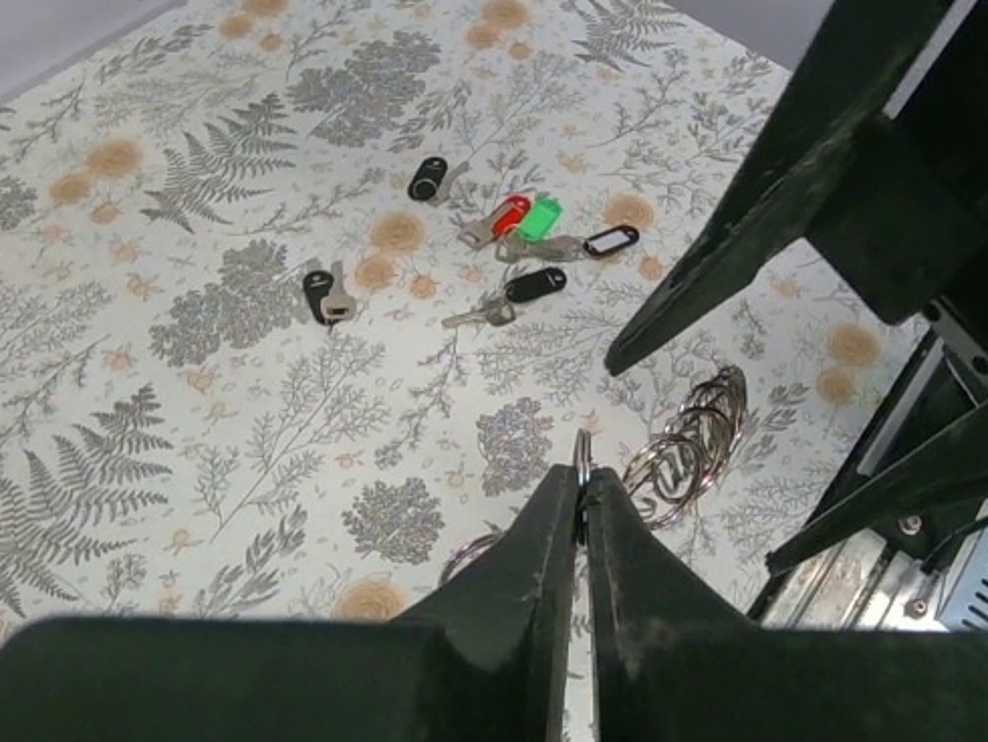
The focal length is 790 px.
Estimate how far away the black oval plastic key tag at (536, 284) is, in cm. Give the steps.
Actual size ~ 4.9 cm
Edge pixels: (505, 295), (566, 275)
Size in the image = sqrt((566 - 505)**2 + (295 - 275)**2) = 64 px
Depth = focal length * actual size / size in the image = 790 * 4.9 / 64 = 60.5 cm
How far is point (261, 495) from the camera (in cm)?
49.5
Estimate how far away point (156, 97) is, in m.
0.651
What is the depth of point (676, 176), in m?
0.655
